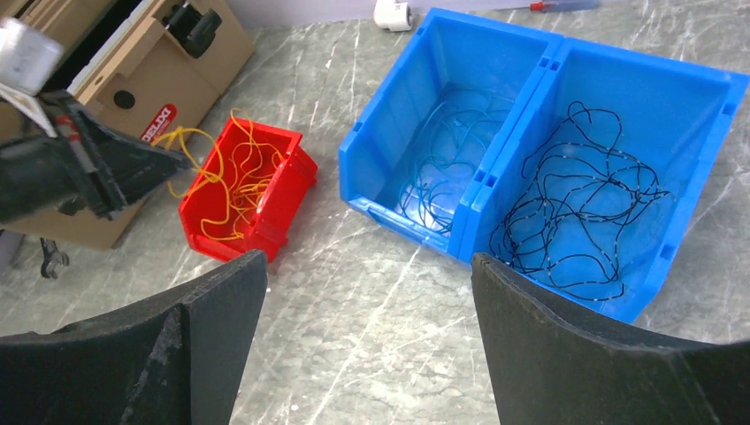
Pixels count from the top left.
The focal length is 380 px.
How far to the left or right of where the gripper is pointing is the blue bin at pixel (383, 134)? Answer: 0.006 m to the right.
Work out how far the blue bin at pixel (383, 134) is from the camera's viewpoint. Answer: 0.444 m.
